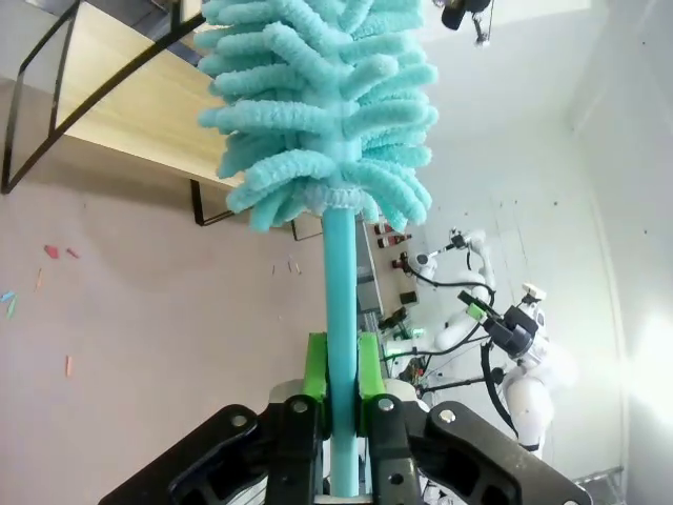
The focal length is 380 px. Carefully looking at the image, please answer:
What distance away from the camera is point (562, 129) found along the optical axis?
9.982 feet

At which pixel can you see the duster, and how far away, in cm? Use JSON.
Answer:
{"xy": [321, 105], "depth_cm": 10.4}

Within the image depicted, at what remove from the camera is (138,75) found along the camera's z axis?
16.09 inches

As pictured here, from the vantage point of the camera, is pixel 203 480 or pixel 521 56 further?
pixel 521 56

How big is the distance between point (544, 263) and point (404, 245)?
1.52m

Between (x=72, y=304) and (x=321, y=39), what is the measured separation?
1.613ft

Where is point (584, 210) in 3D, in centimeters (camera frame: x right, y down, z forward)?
(226.9, -43.7, 299.1)

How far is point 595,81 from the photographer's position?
2133 mm

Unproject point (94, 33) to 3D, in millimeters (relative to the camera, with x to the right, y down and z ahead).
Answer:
(-292, -271, 335)

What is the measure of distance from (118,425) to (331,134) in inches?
20.61

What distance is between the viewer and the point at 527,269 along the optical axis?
324.7 cm

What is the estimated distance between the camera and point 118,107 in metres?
0.37

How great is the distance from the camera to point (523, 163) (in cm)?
323.8

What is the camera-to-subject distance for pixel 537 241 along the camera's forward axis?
126.30 inches

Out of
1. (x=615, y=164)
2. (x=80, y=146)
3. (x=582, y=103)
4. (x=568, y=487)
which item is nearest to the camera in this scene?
(x=568, y=487)

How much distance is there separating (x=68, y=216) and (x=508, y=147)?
3.62m

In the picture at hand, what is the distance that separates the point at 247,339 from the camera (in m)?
0.78

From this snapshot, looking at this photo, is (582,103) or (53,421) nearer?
(53,421)
